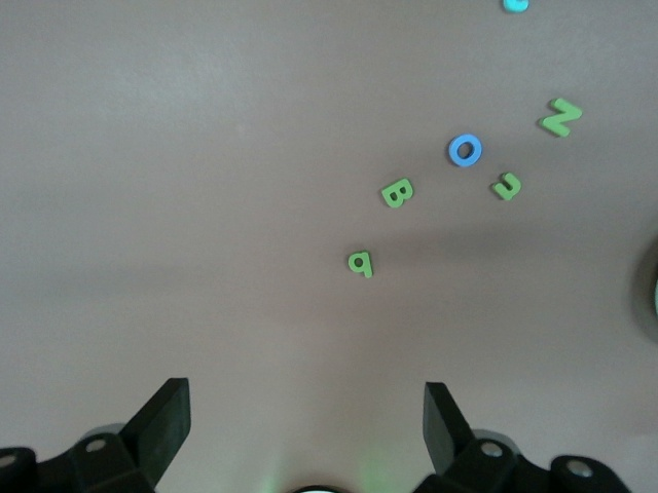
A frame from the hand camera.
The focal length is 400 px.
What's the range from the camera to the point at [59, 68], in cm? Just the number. 40
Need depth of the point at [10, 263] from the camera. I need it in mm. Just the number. 475
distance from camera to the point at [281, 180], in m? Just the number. 0.44
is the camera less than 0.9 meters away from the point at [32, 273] yep
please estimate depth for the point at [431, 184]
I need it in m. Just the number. 0.44
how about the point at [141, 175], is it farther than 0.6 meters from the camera nope
